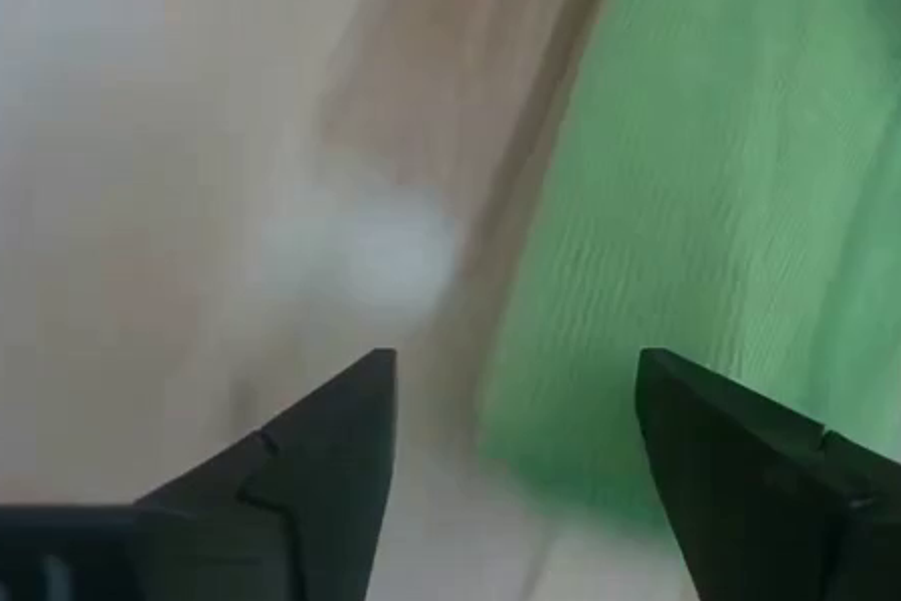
You point straight at the green towel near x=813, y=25 after moving 8.9 cm right and 5.4 cm up.
